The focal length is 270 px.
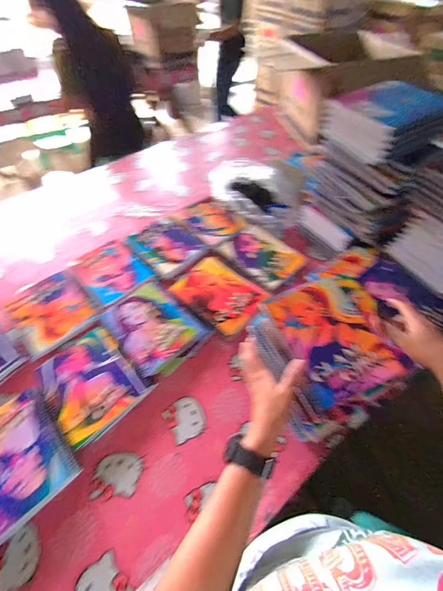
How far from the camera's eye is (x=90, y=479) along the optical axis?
47.0cm

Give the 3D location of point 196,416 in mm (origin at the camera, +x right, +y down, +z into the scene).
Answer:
(-49, 239, 531)

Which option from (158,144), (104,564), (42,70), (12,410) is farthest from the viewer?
(42,70)

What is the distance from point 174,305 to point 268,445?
0.399m

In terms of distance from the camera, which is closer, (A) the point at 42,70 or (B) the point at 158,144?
(B) the point at 158,144

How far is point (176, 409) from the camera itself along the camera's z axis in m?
0.538

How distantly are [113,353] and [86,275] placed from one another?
0.250 metres

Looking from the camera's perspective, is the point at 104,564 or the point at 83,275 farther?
the point at 83,275

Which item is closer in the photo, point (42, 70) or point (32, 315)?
point (32, 315)

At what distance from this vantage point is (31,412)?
0.515 m

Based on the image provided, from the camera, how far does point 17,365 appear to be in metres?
0.580

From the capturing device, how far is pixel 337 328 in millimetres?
453

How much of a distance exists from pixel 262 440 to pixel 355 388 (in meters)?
0.171

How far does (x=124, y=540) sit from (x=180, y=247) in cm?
62.9

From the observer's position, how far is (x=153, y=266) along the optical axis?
2.397 ft

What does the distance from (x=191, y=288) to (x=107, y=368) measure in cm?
26.7

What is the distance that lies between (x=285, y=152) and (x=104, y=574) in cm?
141.9

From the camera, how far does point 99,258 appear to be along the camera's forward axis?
74.8 cm

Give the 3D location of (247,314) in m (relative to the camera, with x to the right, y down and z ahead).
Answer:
(0.061, 0.046, 0.637)

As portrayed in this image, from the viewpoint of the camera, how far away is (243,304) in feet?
2.133

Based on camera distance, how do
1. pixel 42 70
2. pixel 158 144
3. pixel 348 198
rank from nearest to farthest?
pixel 348 198 → pixel 158 144 → pixel 42 70

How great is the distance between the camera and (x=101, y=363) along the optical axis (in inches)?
22.53

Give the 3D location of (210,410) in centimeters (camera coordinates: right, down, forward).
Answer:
(-2.2, 23.1, 53.9)
